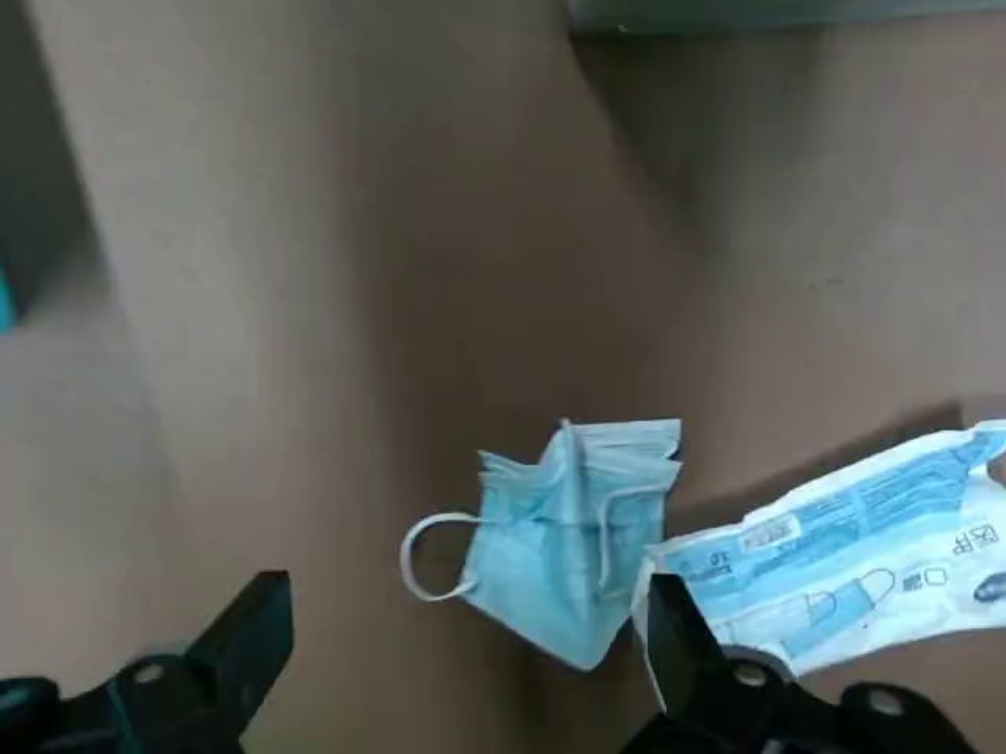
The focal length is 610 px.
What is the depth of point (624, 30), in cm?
24.8
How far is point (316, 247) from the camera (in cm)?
26.7
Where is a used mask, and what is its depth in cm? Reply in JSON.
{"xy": [568, 509], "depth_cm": 28.8}
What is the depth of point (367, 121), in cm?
25.4
